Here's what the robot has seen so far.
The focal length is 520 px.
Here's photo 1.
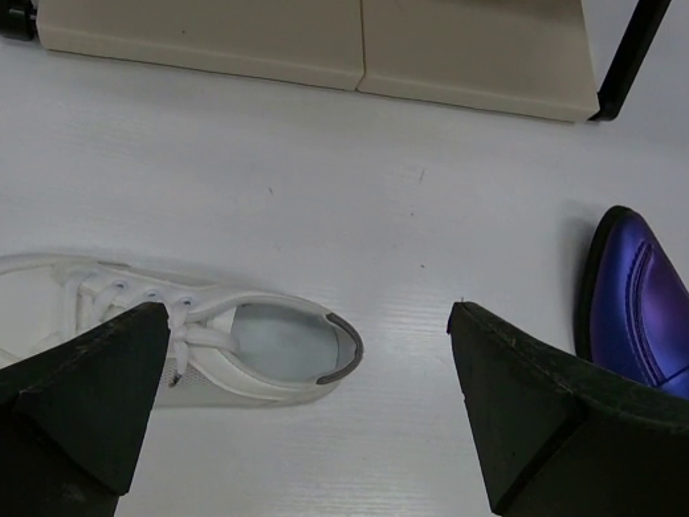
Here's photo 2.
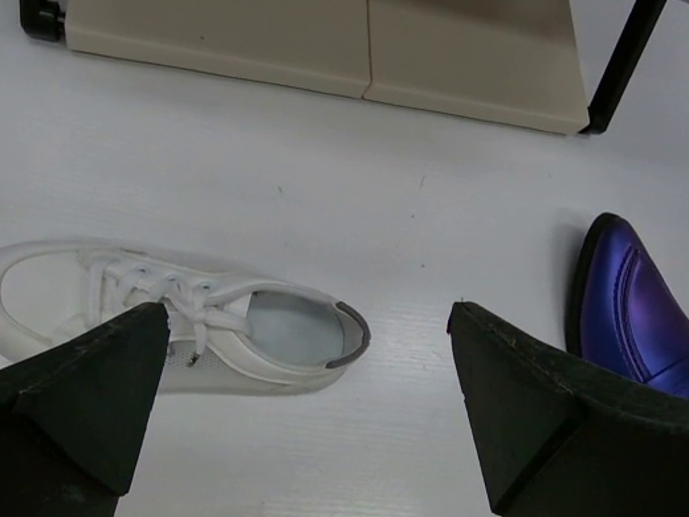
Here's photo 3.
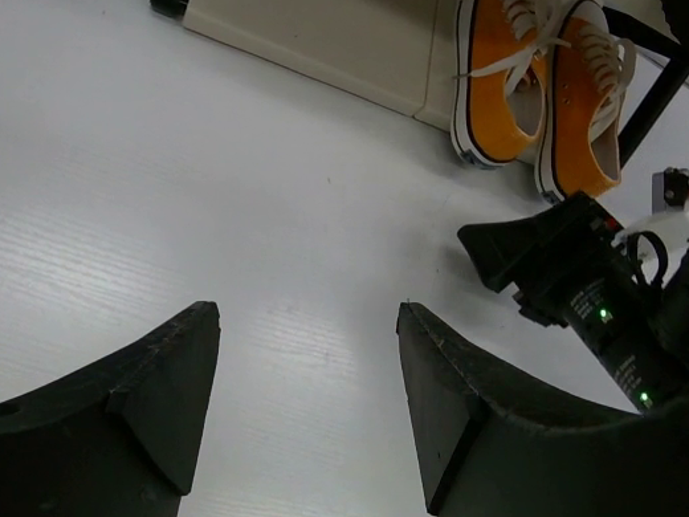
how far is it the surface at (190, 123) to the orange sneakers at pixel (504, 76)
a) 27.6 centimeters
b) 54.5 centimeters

a)

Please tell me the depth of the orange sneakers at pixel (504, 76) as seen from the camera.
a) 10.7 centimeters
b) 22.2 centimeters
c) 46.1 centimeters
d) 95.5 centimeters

c)

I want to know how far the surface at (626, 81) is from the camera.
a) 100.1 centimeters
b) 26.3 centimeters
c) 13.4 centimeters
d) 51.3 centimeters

d)

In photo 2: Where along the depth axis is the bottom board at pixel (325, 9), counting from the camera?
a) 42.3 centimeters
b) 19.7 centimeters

a)

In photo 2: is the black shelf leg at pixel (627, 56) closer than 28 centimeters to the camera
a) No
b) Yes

a)

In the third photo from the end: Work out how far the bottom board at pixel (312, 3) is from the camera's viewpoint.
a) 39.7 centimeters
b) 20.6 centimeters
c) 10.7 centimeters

a)

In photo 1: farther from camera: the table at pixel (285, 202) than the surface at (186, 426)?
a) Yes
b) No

a)

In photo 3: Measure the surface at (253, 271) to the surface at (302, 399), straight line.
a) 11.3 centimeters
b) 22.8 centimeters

a)

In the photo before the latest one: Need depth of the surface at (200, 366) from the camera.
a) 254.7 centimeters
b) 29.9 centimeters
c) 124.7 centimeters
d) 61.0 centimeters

b)

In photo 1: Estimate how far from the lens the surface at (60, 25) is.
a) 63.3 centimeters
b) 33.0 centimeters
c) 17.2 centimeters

b)

